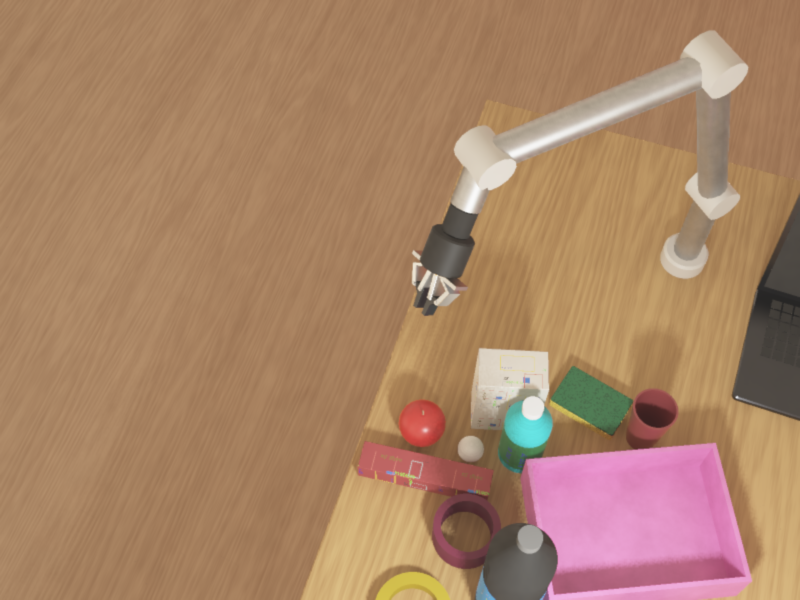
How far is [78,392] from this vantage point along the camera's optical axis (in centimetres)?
262.6

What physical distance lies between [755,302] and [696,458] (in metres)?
0.32

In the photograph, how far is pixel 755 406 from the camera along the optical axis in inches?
67.30

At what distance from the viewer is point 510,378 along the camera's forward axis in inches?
61.41

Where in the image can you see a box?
(423,471)

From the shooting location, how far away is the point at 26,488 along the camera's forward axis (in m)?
2.50

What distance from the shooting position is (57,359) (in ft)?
8.76

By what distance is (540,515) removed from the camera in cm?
161.4

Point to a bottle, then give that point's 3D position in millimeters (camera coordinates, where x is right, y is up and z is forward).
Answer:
(524, 433), at (178, -191, 1541)

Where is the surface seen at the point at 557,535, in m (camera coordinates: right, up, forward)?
(0.234, -0.349, 1.599)

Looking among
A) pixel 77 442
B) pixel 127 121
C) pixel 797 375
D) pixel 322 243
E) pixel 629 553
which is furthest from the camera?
pixel 127 121

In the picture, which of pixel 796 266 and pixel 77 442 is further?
pixel 77 442

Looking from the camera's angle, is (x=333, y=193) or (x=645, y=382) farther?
(x=333, y=193)

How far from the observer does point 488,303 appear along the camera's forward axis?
180.1 centimetres

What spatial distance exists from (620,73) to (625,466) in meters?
1.82

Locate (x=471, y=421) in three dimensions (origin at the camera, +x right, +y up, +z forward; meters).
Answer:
(0.111, -0.189, 1.675)

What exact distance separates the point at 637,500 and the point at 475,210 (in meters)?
0.54

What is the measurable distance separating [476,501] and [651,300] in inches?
19.14

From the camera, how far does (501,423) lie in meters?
1.66
